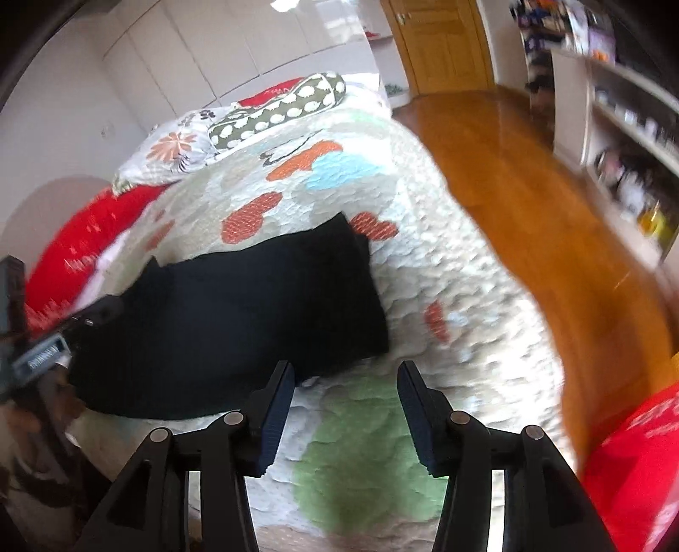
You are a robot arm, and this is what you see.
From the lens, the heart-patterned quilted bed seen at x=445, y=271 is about 19.3cm away.
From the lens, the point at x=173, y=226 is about 43.8cm away.
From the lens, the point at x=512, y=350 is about 13.2cm away.
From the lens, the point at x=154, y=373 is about 18.9cm away.
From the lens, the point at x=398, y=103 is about 187.9cm away.
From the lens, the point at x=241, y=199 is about 34.6cm away.
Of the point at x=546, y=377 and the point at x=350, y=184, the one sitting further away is the point at x=350, y=184.
